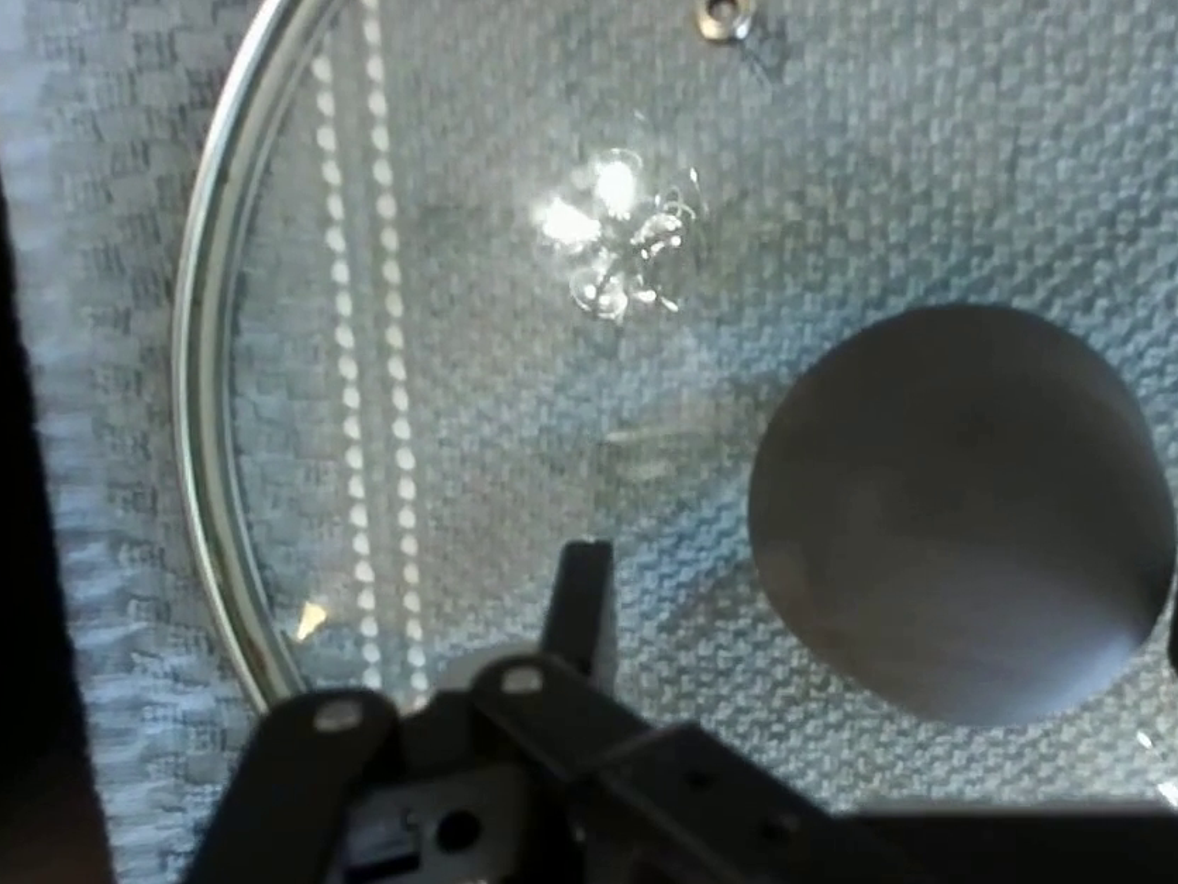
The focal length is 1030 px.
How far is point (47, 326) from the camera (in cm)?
18.1
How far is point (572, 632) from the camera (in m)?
0.128
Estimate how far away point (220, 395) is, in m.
0.184
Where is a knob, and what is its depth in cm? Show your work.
Position in the image: (963, 515)
Endpoints: (782, 404), (1156, 619)
Span in pixels = sqrt((1156 - 782)**2 + (619 - 404)**2) = 431 px
True span ~ 6.1 cm
Depth = focal length * true span / span in pixels = 1030 * 6.1 / 431 = 14.6 cm
